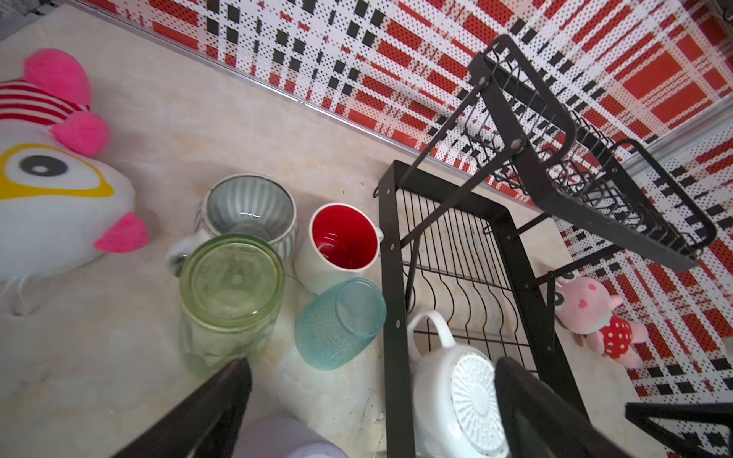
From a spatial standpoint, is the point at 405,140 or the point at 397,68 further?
the point at 405,140

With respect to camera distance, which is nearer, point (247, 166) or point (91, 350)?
point (91, 350)

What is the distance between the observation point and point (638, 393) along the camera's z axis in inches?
22.96

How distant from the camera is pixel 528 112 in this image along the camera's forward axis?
23.06 inches

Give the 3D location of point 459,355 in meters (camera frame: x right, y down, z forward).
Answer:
(0.083, 0.113, 0.241)

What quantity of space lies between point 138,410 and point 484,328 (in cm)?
41.5

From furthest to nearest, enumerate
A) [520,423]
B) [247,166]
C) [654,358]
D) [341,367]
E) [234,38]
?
[654,358], [234,38], [247,166], [341,367], [520,423]

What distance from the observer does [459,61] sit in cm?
49.9

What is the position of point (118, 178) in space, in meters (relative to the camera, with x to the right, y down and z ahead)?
(-0.225, -0.040, 0.230)

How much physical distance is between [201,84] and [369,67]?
0.972 feet

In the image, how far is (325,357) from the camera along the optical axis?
0.253m

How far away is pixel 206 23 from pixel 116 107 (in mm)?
219

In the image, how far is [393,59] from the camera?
49.4 cm

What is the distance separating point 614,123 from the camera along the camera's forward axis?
1.958ft

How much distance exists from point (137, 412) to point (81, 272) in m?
0.127

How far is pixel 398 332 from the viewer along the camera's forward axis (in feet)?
0.934

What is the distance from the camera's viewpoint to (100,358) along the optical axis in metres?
0.211

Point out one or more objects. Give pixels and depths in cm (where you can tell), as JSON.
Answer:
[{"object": "inverted teal tumbler", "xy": [337, 324], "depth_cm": 22.4}, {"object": "ribbed mug", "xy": [250, 206], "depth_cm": 29.4}, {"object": "green glass", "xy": [232, 285]}, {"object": "red-inside mug", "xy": [343, 237], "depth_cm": 34.0}]
